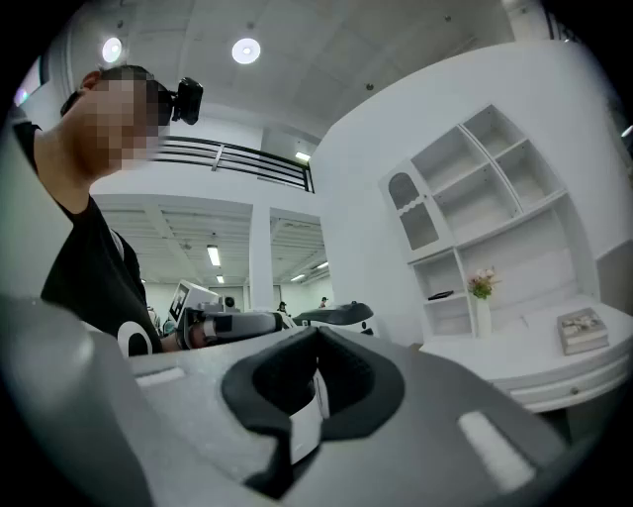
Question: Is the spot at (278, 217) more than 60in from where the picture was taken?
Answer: yes

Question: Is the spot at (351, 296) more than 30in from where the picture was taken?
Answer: yes

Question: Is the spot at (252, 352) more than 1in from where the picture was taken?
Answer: yes

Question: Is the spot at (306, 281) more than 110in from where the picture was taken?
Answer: yes

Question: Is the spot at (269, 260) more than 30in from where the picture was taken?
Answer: yes

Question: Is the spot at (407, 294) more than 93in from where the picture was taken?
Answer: no

